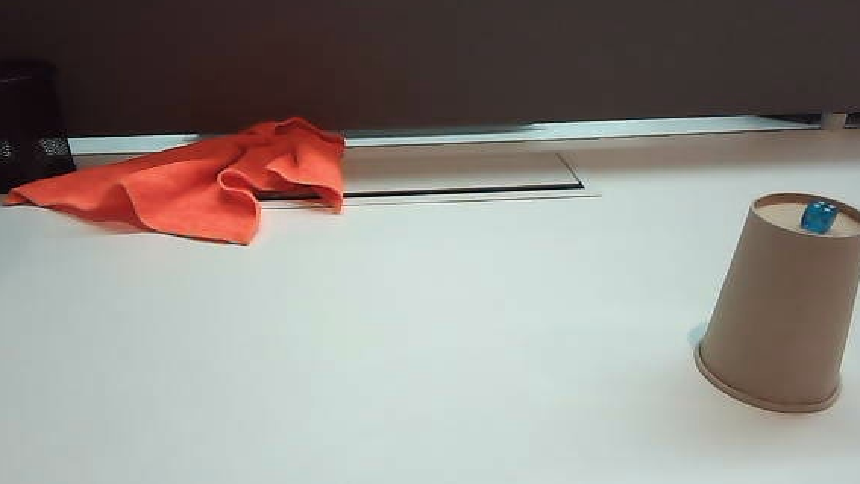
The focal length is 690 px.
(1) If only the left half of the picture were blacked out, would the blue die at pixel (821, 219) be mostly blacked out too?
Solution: No
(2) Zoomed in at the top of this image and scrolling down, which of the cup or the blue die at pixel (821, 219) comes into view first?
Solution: The blue die
